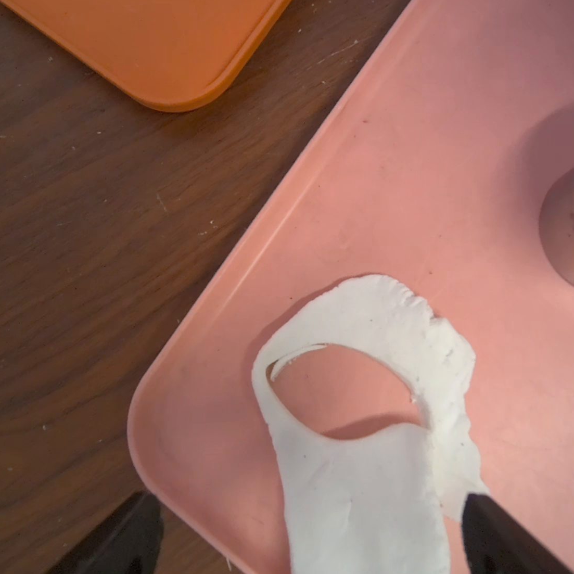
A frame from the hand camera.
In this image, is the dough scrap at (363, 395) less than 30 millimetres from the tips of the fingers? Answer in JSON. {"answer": false}
